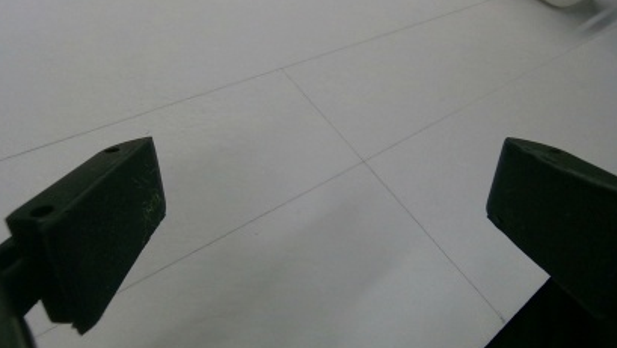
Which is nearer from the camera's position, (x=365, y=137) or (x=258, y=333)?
(x=258, y=333)

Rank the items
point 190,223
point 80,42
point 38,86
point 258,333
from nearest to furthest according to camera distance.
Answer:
point 258,333 → point 190,223 → point 38,86 → point 80,42

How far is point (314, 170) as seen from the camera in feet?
0.62

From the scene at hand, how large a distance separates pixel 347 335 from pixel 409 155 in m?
0.11

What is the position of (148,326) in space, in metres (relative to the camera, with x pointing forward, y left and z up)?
(0.131, 0.065, -0.062)

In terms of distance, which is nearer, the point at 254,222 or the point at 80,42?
the point at 254,222

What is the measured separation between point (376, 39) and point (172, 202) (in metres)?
0.21

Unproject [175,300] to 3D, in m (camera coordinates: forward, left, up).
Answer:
(0.139, 0.057, -0.054)

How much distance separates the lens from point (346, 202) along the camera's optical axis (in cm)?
18.0

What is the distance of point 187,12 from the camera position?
252mm

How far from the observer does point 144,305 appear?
13.6cm

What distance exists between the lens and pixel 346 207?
0.18 meters

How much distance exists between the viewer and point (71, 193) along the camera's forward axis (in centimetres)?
6.0

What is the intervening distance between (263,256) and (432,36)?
0.24m

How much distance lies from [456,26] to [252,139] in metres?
0.23

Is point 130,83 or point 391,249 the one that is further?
point 130,83

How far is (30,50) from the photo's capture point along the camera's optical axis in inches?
8.08

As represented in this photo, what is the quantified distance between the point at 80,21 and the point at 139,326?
0.707 ft

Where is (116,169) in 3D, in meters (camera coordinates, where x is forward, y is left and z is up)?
(0.070, 0.041, 0.001)

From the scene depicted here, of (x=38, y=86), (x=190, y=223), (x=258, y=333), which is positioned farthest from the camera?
(x=38, y=86)

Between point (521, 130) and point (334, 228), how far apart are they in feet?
0.54

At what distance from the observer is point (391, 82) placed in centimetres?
24.3

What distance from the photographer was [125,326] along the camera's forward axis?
0.427 feet
